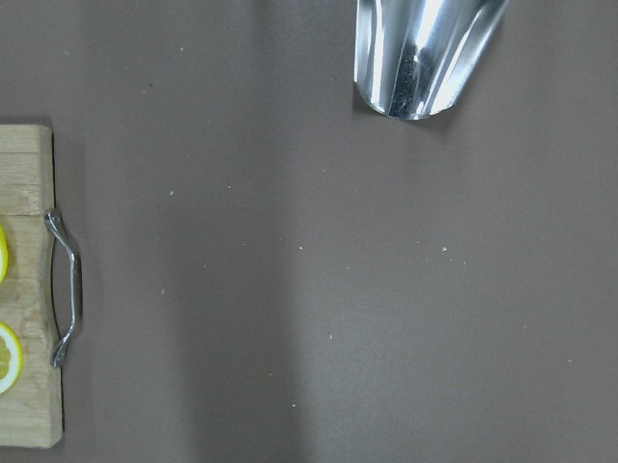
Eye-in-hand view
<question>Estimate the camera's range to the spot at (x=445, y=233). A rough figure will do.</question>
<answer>roughly 13 in</answer>
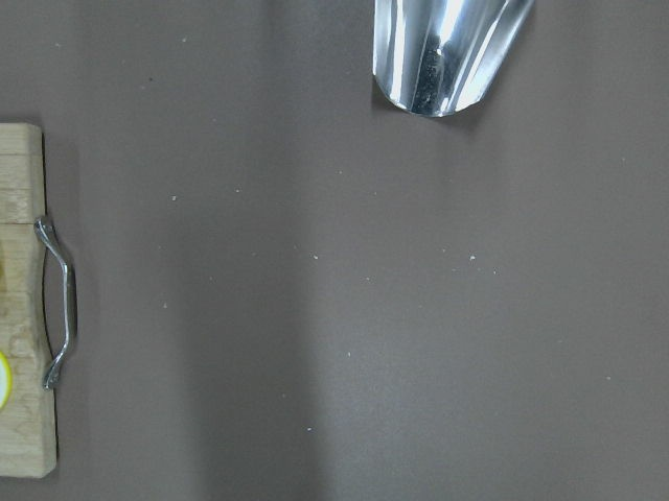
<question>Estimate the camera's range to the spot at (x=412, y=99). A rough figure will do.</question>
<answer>roughly 12 in</answer>
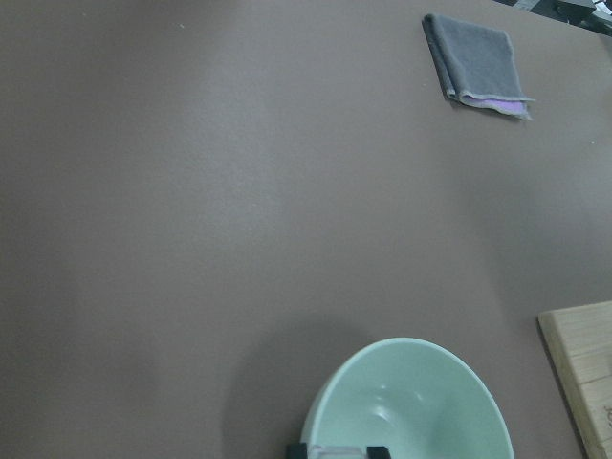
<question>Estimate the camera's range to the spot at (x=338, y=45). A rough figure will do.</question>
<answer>roughly 17 in</answer>
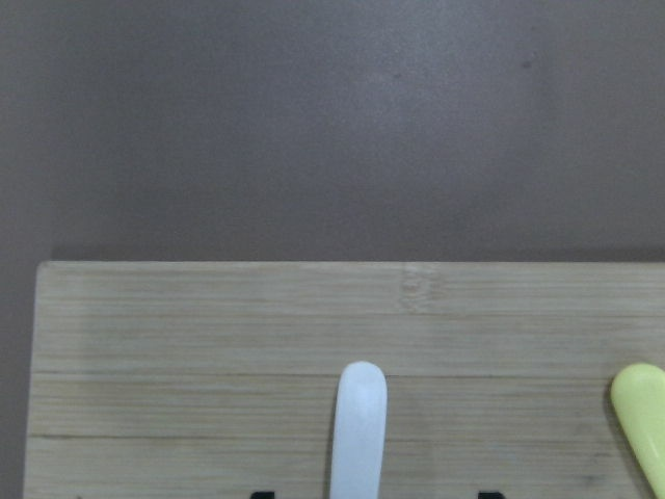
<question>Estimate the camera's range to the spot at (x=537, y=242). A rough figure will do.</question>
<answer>roughly 8 in</answer>
